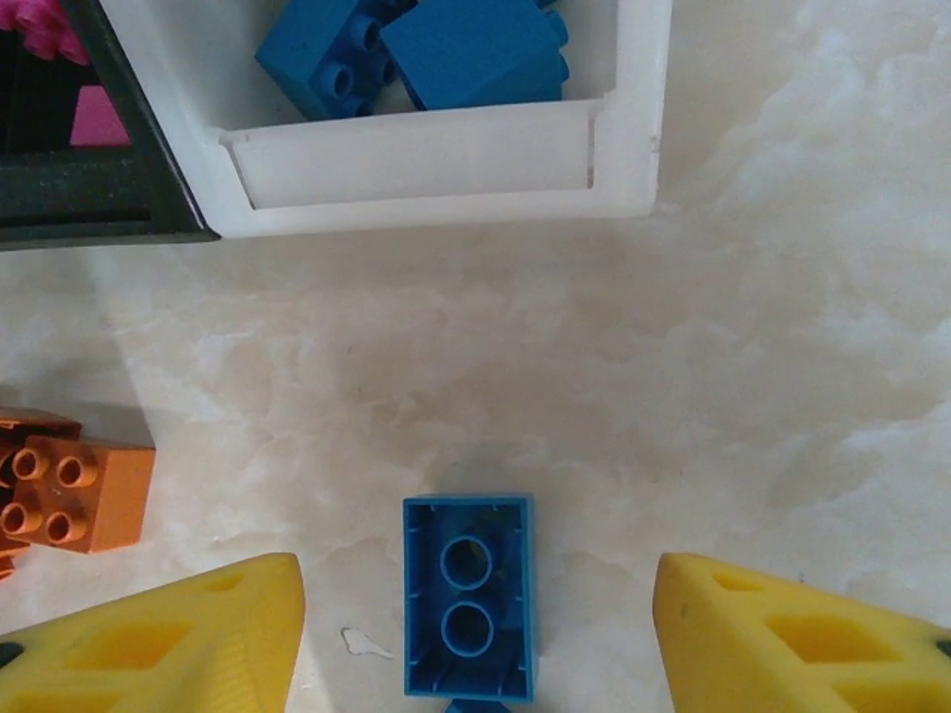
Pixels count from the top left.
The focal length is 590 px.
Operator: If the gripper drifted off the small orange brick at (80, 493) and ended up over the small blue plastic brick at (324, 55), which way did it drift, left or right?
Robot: right
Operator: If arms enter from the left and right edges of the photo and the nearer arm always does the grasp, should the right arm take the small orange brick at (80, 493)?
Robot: no
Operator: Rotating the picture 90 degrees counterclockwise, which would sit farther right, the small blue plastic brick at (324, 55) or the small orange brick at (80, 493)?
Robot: the small orange brick
